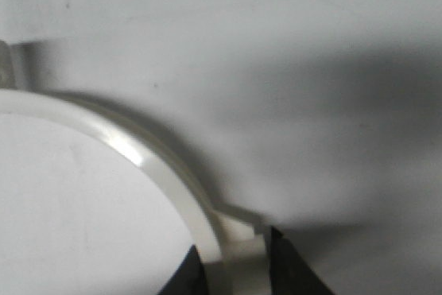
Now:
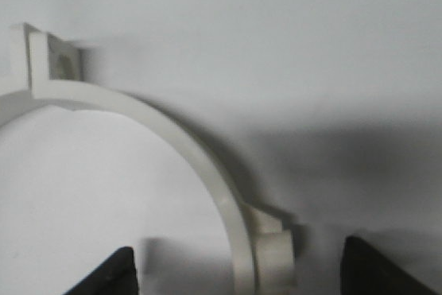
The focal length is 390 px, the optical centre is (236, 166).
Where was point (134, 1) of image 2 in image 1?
out of view
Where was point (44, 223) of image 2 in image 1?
out of view
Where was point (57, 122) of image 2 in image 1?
out of view
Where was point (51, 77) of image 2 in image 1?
out of view
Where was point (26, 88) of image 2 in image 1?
out of view
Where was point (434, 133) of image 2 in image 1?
out of view
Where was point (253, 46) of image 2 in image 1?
out of view
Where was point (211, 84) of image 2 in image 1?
out of view
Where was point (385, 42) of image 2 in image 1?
out of view
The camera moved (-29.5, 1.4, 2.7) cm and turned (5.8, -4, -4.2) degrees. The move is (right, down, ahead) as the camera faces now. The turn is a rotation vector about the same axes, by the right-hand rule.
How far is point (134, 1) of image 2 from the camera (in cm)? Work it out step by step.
In image 1: out of view, so can't triangulate
Estimated depth ≈ 12.9 cm
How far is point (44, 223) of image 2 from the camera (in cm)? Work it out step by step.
In image 1: out of view, so can't triangulate
Estimated depth ≈ 13.2 cm
